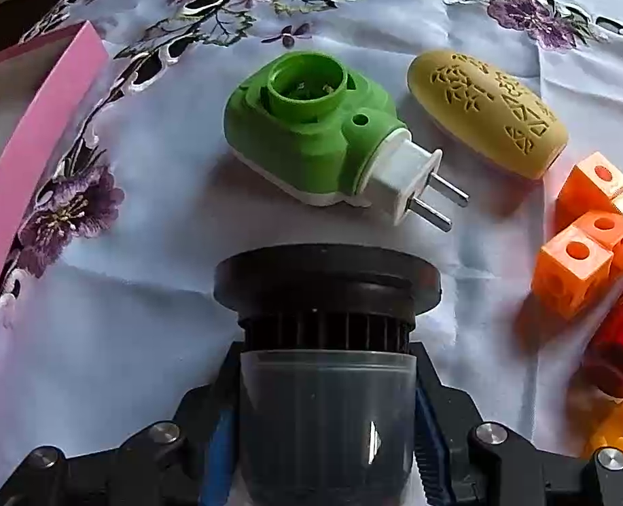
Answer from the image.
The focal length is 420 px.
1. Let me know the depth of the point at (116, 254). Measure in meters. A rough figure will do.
I'd say 0.15 m.
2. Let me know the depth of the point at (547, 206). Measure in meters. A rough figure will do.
I'd say 0.15 m.
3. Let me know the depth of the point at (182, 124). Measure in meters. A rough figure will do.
I'd say 0.18 m.
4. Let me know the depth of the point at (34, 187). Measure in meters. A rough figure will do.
I'd say 0.18 m.
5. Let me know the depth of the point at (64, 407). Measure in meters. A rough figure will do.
I'd say 0.13 m.
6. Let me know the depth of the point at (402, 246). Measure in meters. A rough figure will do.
I'd say 0.14 m.
